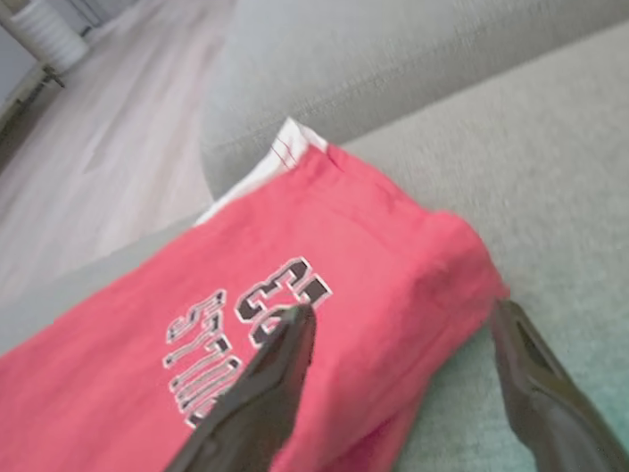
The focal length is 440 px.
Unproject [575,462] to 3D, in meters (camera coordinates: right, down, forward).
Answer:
(0.040, 0.035, 0.060)

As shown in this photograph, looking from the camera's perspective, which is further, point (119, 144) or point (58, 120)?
point (58, 120)

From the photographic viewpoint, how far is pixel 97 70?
2.57 metres

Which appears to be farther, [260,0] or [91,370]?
[260,0]

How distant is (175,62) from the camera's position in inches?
76.27

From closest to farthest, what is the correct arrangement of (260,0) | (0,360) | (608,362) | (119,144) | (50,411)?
(608,362) → (50,411) → (0,360) → (260,0) → (119,144)

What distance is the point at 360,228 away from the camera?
0.535 ft

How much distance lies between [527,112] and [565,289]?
0.10 meters

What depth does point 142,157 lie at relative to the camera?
148.0 cm

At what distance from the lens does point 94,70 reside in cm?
264.2

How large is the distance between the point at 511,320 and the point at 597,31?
32.4cm

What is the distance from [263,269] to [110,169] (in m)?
1.54

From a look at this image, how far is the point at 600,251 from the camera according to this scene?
0.12 meters

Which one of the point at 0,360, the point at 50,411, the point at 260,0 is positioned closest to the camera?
the point at 50,411

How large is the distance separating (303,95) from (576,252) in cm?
31.0

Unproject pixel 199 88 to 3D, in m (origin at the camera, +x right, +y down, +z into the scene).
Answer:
(-0.372, -0.485, 1.611)

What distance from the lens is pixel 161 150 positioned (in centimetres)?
144.1

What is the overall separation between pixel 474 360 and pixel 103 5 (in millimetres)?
3907

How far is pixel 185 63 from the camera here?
6.150 ft

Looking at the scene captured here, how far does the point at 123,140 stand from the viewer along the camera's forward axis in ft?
5.47

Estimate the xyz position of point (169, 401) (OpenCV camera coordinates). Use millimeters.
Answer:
(-47, 54, 148)

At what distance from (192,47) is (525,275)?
2.06 meters

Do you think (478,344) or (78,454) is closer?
(478,344)
